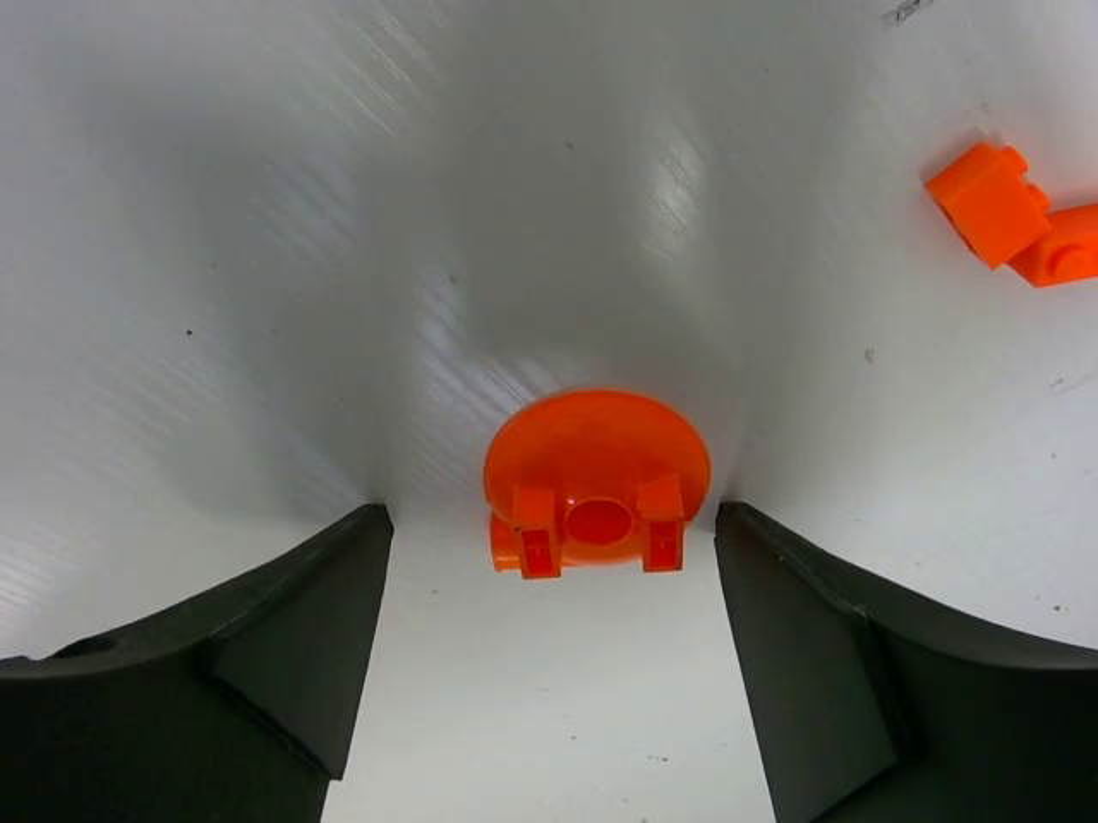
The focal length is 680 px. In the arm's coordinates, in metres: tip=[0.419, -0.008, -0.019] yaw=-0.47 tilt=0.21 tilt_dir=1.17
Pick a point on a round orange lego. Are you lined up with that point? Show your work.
Round orange lego: at (596, 480)
Where the gripper would land: (548, 517)
Offset right in the picture ≈ 0.010 m
Offset up in the picture ≈ 0.018 m
Picture right, in the arm's axes = (cos(yaw), sin(yaw)) = (cos(-0.47), sin(-0.47)) = (0.892, -0.453)
Picture up, in the arm's axes = (-sin(yaw), cos(yaw)) = (0.453, 0.892)
Move = offset right · picture right + offset up · picture up = 0.010 · (0.892, -0.453) + 0.018 · (0.453, 0.892) = (0.017, 0.012) m
Goal = tip + move = (0.419, -0.008) + (0.017, 0.012) = (0.436, 0.004) m
Length of the move = √(0.017² + 0.012²) = 0.021 m
Lined up (within 0.02 m)? 0.021 ≥ 0.02, so no
